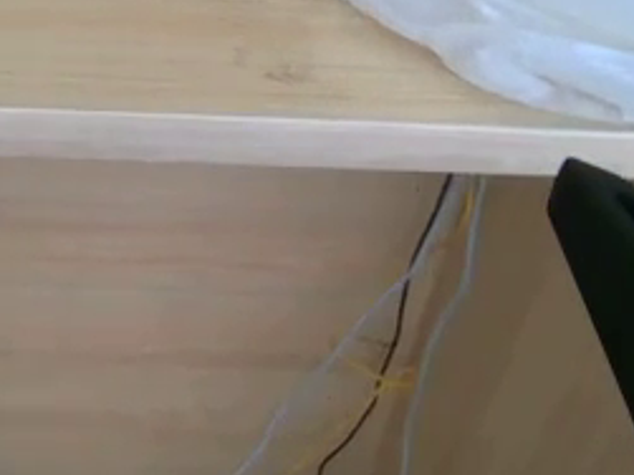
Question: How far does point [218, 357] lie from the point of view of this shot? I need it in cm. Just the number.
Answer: 99.2

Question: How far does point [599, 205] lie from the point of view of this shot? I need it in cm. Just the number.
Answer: 12.7

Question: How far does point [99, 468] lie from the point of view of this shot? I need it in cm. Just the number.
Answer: 108.8

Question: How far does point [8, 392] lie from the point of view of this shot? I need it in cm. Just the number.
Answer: 97.2

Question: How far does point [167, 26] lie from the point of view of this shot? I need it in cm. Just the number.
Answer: 32.5

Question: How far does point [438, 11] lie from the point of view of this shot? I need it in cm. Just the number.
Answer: 32.7

